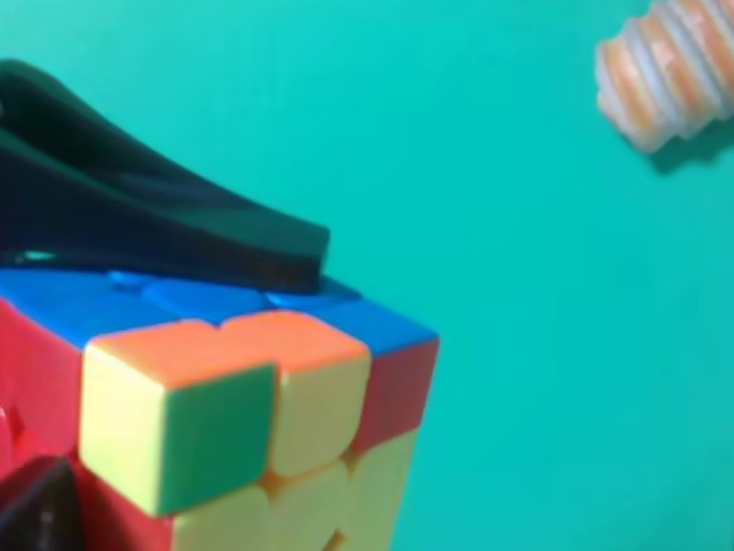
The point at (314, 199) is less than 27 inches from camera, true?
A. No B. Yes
B
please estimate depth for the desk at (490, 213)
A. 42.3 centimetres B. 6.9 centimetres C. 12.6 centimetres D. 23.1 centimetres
A
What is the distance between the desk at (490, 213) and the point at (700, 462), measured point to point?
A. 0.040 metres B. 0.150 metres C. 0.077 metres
B
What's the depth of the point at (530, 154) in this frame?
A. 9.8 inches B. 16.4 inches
B
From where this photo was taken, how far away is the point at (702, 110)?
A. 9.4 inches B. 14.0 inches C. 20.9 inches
B
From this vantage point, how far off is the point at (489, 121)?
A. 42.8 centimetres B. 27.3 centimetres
A
